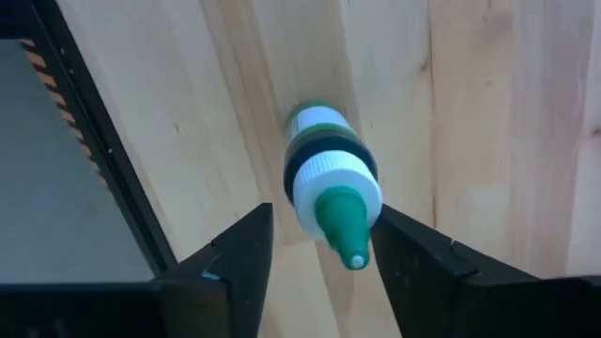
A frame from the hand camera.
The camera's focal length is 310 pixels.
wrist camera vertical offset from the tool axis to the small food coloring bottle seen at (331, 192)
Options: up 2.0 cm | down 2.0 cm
up 2.0 cm
